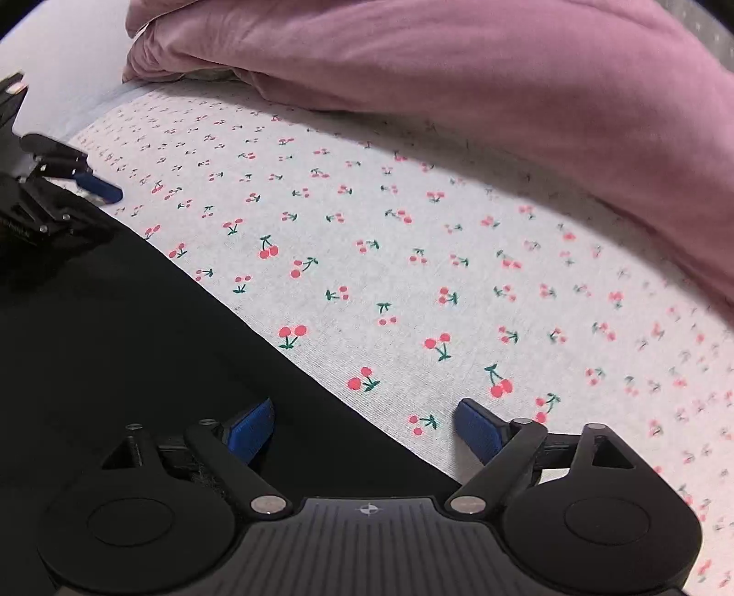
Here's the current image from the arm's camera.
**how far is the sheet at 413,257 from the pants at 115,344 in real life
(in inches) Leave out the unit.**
6.9

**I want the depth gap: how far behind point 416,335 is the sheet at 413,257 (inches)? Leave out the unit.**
1.1

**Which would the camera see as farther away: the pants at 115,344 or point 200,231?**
point 200,231

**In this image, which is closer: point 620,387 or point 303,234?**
point 620,387

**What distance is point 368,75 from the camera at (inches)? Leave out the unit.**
9.7

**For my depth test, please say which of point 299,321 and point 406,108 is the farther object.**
point 406,108

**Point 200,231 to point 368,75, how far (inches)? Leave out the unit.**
7.8

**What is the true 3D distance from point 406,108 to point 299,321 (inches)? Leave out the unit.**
8.8

